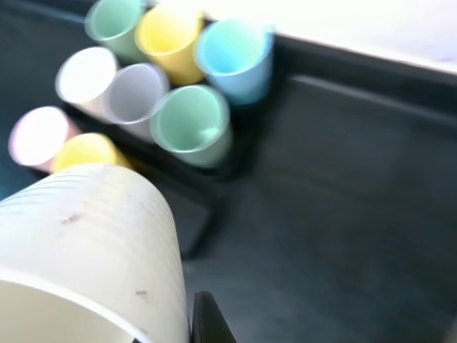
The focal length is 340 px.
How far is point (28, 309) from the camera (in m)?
0.119
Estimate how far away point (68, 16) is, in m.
0.559
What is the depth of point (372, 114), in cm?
36.4
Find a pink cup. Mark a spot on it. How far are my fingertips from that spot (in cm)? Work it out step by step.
Where the fingertips would meet: pixel (186, 293), depth ≈ 9.9 cm
Pink cup: pixel (45, 129), depth ≈ 39.6 cm
Forward = object depth - fingertip depth = 39.6 - 9.9 = 29.7 cm
Right of the fingertips ≈ -16.4 cm
Down from the fingertips ≈ -10.1 cm
Distance = √(forward² + right² + down²) = √(29.7² + (-16.4)² + (-10.1)²) = 35.4 cm
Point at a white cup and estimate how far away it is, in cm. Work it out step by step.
Location: (86, 75)
Edges: (78, 108), (93, 46)
Apparent size = √((93 - 78)² + (108 - 46)²) = 64 px
True size ≈ 7.6 cm
Distance = focal length × true size / apparent size = 340 × 7.6 / 64 = 40.4 cm
